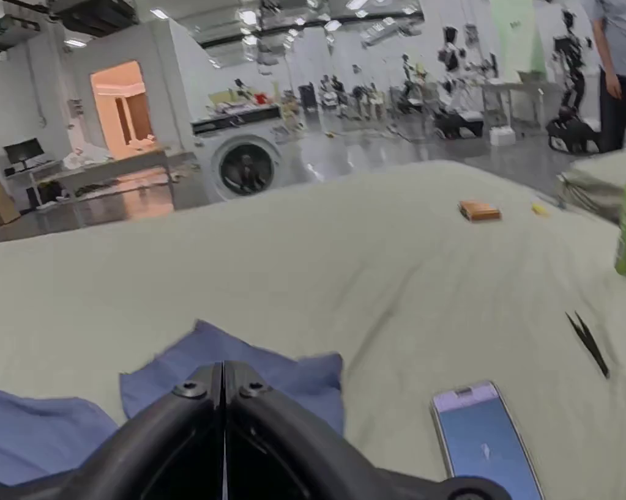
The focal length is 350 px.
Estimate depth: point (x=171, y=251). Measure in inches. 31.4in
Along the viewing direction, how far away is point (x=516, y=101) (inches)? 199.7in
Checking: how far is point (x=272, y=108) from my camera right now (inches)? 81.0in
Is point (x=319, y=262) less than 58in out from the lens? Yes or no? yes
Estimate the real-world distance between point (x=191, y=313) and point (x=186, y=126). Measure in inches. 268.9in
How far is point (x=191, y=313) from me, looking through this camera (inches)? 21.2in
